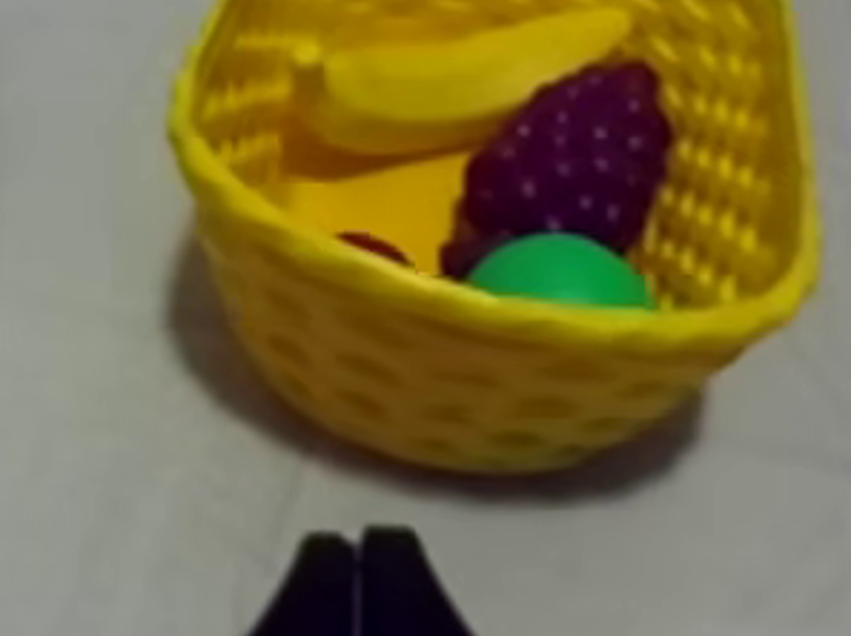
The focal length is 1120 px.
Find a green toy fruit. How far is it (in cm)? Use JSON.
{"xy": [554, 265], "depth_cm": 33.0}
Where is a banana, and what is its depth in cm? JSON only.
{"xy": [399, 98], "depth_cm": 40.5}
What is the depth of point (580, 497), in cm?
34.8
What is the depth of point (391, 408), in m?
0.306
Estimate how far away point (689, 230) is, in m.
0.367
